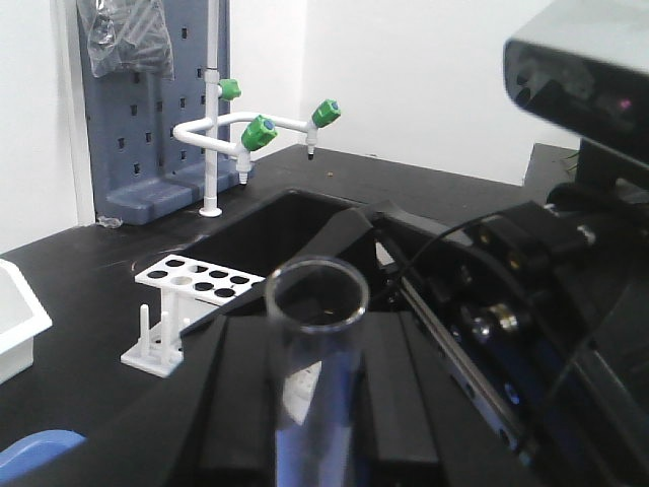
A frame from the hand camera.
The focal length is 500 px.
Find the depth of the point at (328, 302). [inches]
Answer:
4.3 inches
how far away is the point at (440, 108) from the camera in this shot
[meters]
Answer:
1.425 meters
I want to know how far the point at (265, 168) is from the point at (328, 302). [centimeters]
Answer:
125.1 centimeters
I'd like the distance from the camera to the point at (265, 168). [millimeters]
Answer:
1342 millimeters
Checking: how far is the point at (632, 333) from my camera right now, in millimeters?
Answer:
143 millimeters
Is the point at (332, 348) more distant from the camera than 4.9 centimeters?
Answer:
yes
